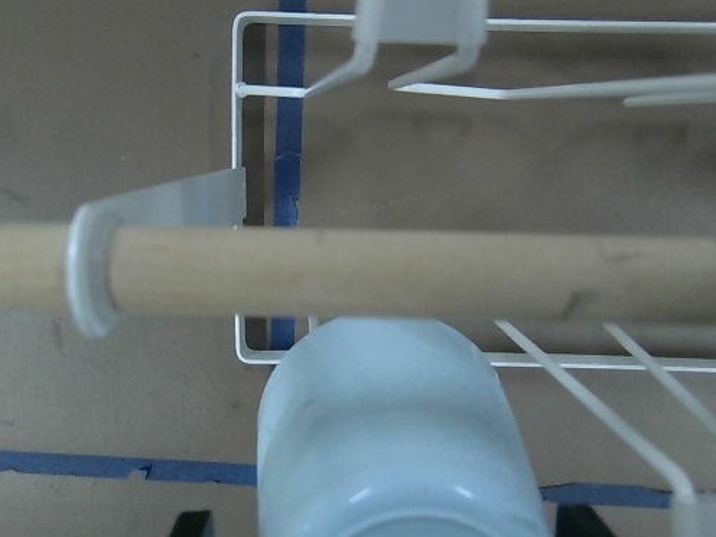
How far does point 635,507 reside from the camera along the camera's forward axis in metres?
0.290

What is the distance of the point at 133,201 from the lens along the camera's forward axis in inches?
4.80

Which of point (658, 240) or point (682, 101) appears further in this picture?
point (682, 101)

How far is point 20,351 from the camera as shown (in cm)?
27.3

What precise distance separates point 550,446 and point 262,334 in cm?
13.0

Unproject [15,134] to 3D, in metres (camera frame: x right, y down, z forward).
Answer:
(-0.134, -0.052, 0.259)

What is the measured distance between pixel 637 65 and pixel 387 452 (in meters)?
0.199

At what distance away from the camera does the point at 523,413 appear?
28.2 centimetres

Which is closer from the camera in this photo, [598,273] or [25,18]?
[598,273]

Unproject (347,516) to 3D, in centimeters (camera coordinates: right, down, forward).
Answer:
(-0.2, 4.4, 11.8)

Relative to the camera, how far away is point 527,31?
256 mm

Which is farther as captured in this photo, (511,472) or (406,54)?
(406,54)

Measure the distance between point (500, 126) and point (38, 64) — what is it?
178mm

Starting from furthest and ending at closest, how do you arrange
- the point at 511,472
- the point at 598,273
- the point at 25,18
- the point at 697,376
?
the point at 697,376 > the point at 25,18 > the point at 511,472 > the point at 598,273

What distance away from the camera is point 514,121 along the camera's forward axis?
26.1 centimetres

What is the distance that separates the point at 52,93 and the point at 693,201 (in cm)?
25.2

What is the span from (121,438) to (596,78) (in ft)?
0.786

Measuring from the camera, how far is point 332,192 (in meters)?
0.264

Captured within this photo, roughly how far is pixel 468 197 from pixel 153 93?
128 mm

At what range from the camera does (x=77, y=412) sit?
27.8 centimetres

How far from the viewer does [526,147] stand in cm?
26.3

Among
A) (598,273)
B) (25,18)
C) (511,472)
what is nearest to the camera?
(598,273)

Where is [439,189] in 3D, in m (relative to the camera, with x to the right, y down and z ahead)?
(0.032, -0.031, 0.265)
